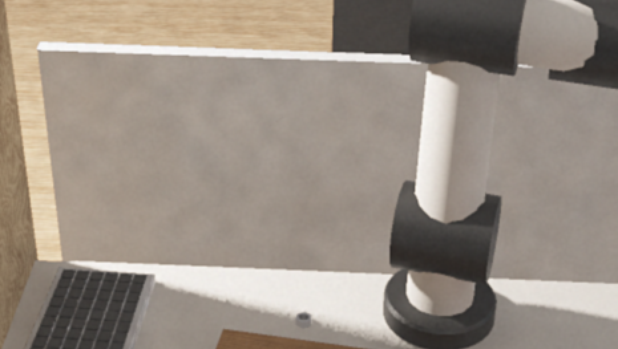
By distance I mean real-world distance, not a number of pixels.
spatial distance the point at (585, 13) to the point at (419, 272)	0.37 metres
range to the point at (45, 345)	1.50 metres
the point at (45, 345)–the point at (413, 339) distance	0.45 metres
